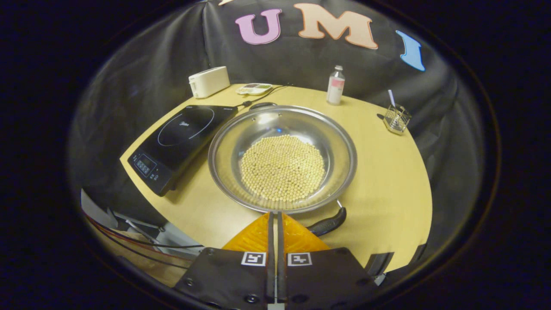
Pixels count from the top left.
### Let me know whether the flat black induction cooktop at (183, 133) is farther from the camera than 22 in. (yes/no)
no

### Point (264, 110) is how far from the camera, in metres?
Around 0.298 m.

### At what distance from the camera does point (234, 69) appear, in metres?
Depth: 0.693 m.

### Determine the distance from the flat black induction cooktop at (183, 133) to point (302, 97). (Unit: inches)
Around 20.0 in.

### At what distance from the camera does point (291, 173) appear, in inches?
Depth: 10.4 in.

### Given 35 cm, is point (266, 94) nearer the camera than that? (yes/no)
no

